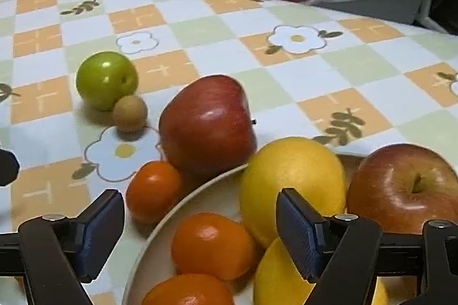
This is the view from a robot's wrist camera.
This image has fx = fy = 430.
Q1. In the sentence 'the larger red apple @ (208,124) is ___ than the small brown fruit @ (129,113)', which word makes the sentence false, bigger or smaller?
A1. smaller

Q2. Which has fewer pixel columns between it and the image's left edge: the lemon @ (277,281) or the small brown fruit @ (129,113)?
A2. the small brown fruit

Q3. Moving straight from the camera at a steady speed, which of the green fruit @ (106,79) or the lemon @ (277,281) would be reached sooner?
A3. the lemon

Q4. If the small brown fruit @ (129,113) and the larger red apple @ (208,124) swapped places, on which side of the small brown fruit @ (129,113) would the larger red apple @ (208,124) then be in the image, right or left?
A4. left

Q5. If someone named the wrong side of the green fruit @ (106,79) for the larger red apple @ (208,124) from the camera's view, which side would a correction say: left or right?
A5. right

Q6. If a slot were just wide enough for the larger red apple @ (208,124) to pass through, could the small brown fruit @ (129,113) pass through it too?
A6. yes

